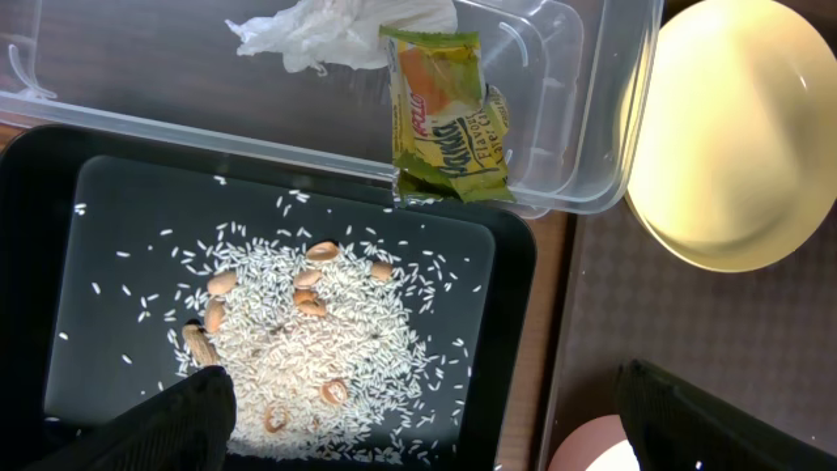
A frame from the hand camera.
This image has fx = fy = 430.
Prompt: fingertips to the shallow black rectangular plastic tray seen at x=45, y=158, forward component along the approach axis only? (Unit: m) Reply in plain English.
Response: To be level with the shallow black rectangular plastic tray, the gripper must still advance 0.134 metres.

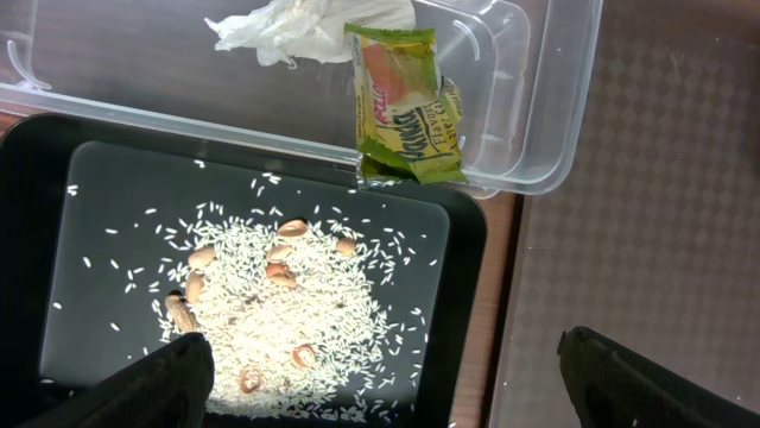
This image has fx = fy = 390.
Prompt: fingertips to the black tray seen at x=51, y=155, forward component along the approach axis only? (Unit: m) Reply in plain English.
Response: To be level with the black tray, the gripper must still advance 0.142 metres.

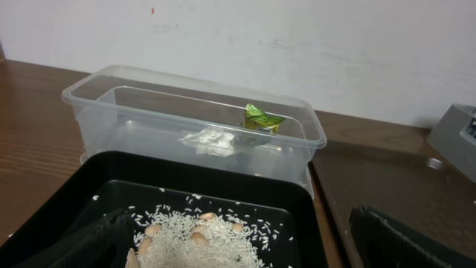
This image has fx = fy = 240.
Prompt: fingertips to the shallow black rectangular plastic tray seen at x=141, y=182, forward component along the approach axis only? (Unit: m) Reply in plain English.
Response: To be level with the shallow black rectangular plastic tray, the gripper must still advance 0.183 metres.

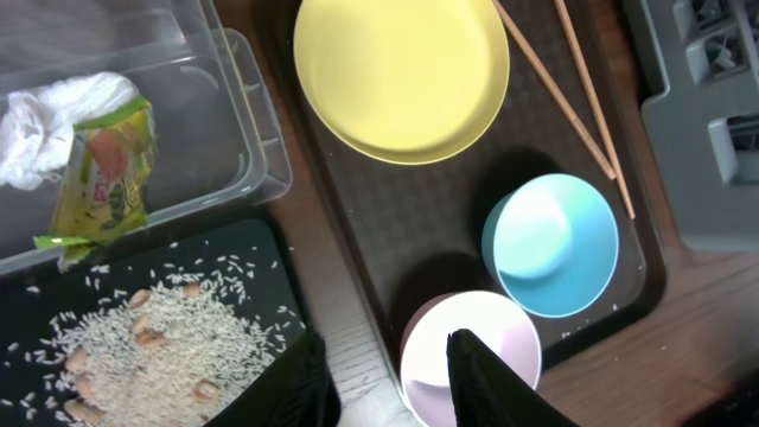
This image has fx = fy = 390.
Prompt: fingertips to the black tray seen at x=409, y=211, forward component along the approach axis only? (Unit: m) Reply in plain English.
Response: To be level with the black tray seen at x=409, y=211, the gripper must still advance 0.236 metres.

